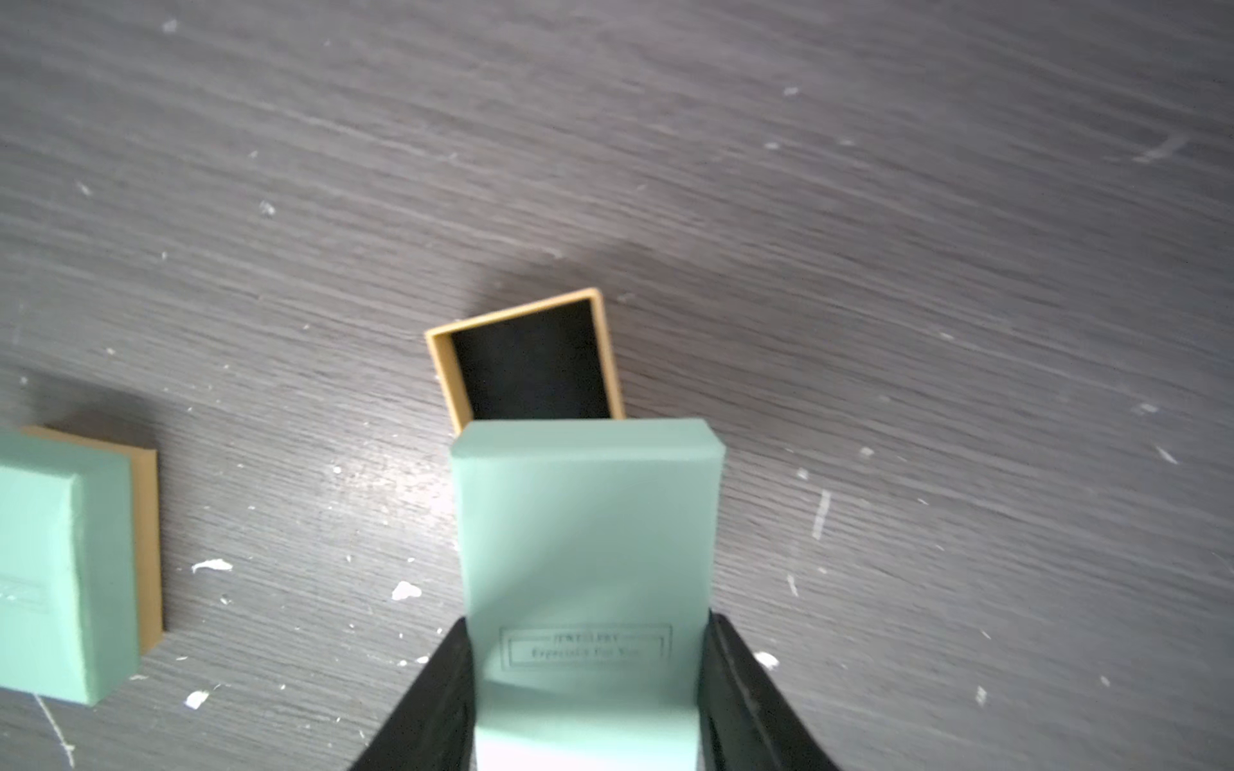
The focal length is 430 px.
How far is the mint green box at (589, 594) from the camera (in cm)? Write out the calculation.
Real size ≈ 4.6 cm
Opposite edges: (464, 594), (709, 594)
Apparent size = 709 - 464 = 245 px
Depth = focal length * real size / apparent size = 430 * 4.6 / 245 = 8.1 cm
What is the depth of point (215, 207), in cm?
14.1
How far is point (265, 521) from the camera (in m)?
0.162
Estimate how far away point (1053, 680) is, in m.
0.155
